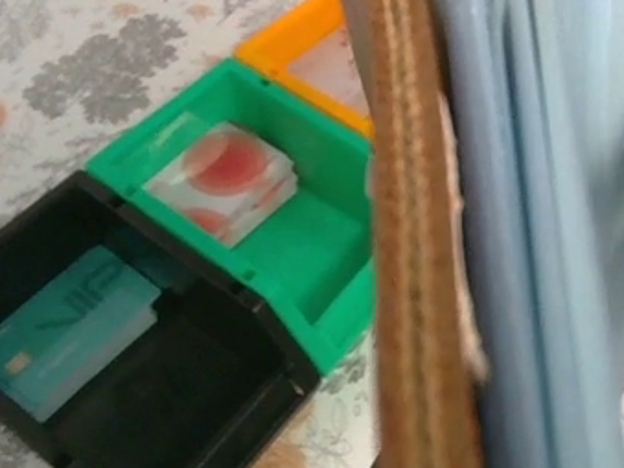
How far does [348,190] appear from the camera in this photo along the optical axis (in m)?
0.54

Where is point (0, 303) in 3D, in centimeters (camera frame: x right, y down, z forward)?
(-16.8, 3.6, 49.5)

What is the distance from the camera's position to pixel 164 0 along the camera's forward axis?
0.69 metres

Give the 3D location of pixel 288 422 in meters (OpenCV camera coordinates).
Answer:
(-0.010, 0.103, 0.466)

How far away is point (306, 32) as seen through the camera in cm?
57.8

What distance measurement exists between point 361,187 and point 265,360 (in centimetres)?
12.6

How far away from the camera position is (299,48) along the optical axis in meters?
0.58

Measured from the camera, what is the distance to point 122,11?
0.68 m

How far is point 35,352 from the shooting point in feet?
1.62

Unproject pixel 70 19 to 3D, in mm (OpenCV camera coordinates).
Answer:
(-188, -173, 673)

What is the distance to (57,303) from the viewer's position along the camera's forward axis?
512 millimetres

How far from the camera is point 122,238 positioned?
1.636 feet

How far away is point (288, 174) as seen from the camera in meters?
0.55
